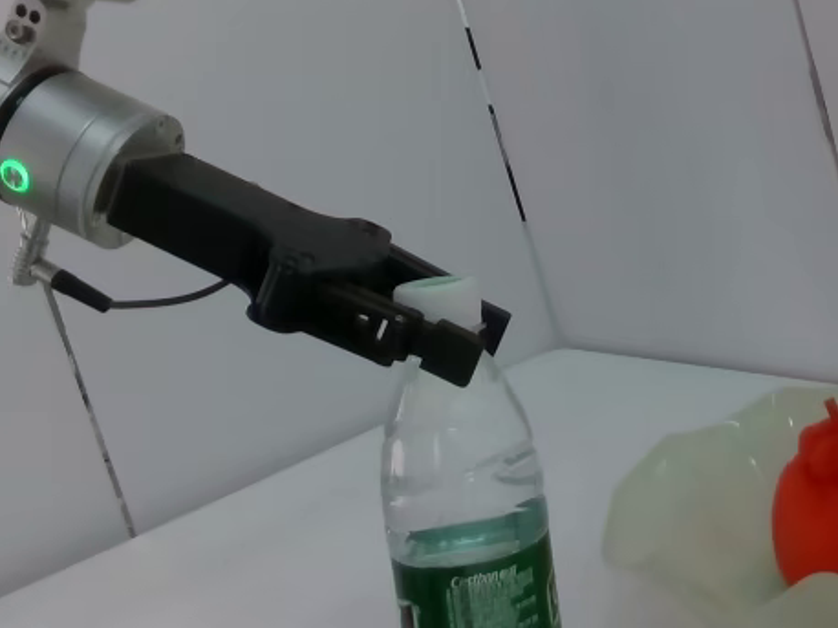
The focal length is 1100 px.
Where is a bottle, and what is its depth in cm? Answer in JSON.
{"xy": [465, 504], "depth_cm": 37.5}
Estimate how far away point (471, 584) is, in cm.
36.8
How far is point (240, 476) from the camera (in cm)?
91.6
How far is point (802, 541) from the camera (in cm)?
47.6
